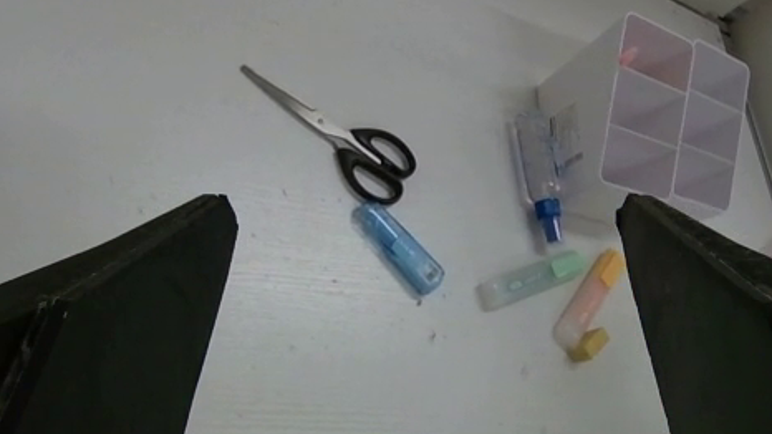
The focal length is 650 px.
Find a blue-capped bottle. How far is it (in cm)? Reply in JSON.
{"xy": [534, 126], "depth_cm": 61.8}
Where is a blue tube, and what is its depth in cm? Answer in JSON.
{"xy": [393, 242], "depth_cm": 48.7}
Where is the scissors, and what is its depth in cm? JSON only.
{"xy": [357, 153], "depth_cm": 50.8}
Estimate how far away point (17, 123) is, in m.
0.38
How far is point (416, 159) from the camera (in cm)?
54.9
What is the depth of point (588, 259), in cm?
61.6
